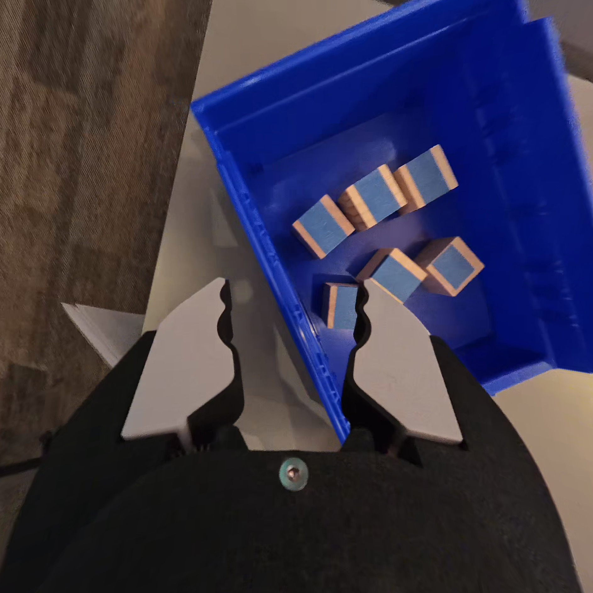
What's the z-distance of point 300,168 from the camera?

24 centimeters

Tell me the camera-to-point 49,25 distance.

84 centimeters

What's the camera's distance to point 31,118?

87 centimeters

